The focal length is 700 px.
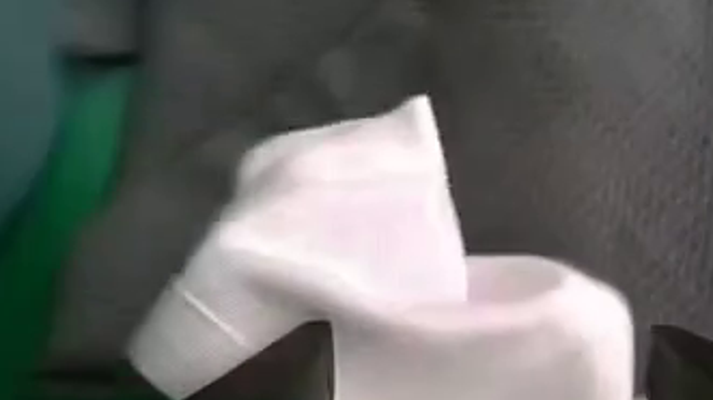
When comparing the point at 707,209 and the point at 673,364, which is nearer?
the point at 673,364

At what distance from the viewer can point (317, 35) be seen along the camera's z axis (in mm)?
146

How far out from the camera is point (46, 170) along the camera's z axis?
14.5cm

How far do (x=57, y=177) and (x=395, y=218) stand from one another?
0.232 ft

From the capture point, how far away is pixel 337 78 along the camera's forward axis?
141 millimetres

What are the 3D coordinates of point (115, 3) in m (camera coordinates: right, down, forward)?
(-0.049, -0.040, 0.151)

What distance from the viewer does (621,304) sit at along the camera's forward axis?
0.12 metres

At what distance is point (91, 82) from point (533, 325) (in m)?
0.10

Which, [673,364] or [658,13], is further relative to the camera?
[658,13]

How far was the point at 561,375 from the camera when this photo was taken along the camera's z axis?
11.5 centimetres

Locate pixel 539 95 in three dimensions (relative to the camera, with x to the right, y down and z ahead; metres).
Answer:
(0.035, -0.020, 0.130)

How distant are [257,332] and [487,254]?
0.05 metres

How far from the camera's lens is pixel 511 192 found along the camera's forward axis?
132 millimetres

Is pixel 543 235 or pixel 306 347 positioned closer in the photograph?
pixel 306 347

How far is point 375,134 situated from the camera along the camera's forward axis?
126mm

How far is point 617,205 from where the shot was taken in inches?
5.13

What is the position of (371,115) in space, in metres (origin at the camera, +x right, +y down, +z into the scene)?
(0.003, -0.017, 0.139)

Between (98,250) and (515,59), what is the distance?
0.280 feet

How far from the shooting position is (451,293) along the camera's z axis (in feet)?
0.39

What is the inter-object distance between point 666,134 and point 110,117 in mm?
112

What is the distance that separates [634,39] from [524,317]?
0.06 meters
